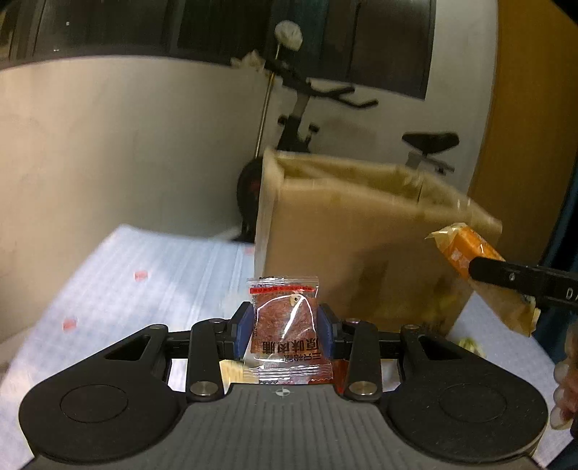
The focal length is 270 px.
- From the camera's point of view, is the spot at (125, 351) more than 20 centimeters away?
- No.
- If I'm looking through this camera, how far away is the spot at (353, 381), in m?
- 0.063 meters.
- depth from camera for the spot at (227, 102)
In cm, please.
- 123.2 centimeters.
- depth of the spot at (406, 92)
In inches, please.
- 47.4 inches.
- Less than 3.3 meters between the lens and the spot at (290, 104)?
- Yes.
